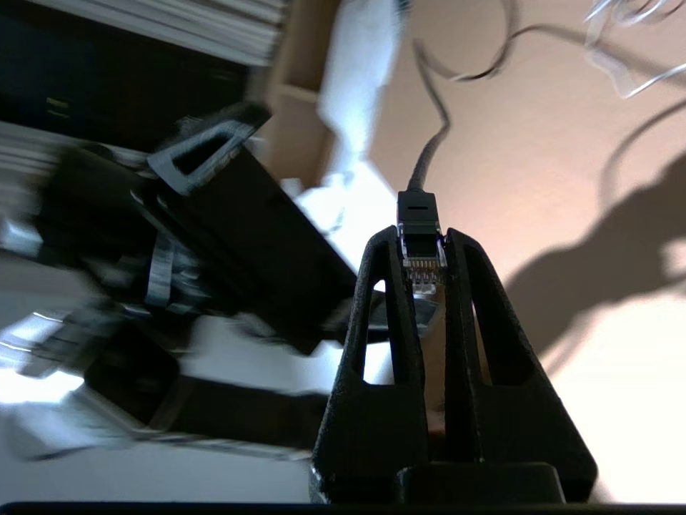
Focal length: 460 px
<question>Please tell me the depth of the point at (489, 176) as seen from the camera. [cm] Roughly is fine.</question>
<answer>Estimated at 62 cm.</answer>
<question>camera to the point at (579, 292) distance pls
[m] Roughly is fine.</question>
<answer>Estimated at 0.44 m.</answer>
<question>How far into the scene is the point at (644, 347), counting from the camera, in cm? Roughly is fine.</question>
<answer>37 cm from the camera.</answer>
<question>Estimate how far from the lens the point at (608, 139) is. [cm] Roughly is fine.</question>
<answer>It's 43 cm away.</answer>
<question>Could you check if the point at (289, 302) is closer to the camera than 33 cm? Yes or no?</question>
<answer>yes</answer>
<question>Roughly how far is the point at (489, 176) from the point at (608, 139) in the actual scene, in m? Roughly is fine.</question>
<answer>Roughly 0.19 m in a straight line.</answer>
